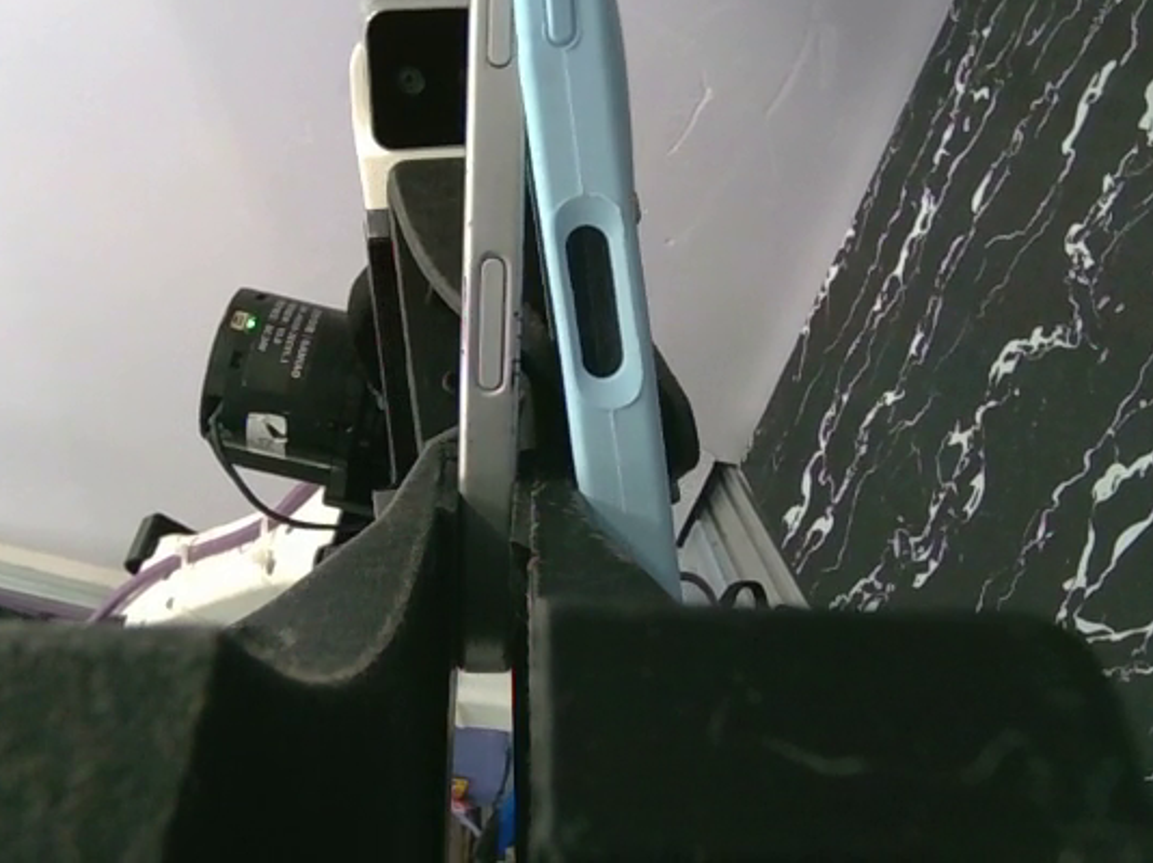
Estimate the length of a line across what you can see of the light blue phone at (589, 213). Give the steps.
True size ≈ 1.2 cm
Edges: (537, 219), (636, 208)
Size in pixels = √((636 - 537)² + (219 - 208)²) = 100 px
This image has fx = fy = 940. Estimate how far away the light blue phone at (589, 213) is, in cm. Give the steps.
Depth = focal length · true size / size in pixels = 940 · 1.2 / 100 = 11.3 cm
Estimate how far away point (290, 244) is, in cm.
73.8
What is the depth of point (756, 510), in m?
0.749
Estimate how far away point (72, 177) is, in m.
0.709
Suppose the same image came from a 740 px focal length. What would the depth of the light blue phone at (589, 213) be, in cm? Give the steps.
Depth = focal length · true size / size in pixels = 740 · 1.2 / 100 = 8.9 cm
